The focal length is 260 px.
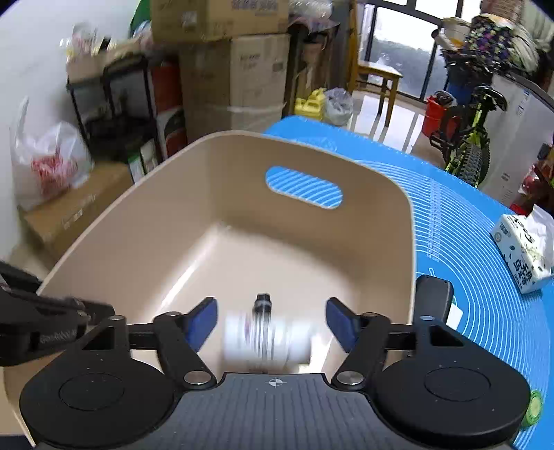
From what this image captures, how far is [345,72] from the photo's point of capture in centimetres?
158.0

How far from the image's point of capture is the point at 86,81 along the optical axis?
55.7 cm

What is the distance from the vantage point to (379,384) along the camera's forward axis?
5.2 centimetres

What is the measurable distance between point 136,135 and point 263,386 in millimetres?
1000

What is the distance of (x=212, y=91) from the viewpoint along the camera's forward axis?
763mm

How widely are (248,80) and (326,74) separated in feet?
3.52

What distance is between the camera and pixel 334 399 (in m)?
0.05

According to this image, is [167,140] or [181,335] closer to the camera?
[181,335]

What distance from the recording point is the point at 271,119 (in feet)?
3.41

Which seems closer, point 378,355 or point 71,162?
point 378,355

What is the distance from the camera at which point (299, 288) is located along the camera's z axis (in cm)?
26.2

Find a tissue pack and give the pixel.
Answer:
(523, 249)

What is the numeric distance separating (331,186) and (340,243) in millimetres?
142

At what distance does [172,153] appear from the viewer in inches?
39.64

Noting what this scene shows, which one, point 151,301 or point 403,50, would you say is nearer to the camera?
point 151,301

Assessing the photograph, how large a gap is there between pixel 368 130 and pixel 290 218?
171.6 centimetres

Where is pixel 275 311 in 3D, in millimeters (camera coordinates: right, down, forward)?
(-1, 66, 245)

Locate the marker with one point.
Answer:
(262, 305)

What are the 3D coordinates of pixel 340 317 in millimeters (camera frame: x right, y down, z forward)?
(28, 32, 107)

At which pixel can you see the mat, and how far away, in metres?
[467,242], 0.327 metres

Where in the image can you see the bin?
(139, 222)
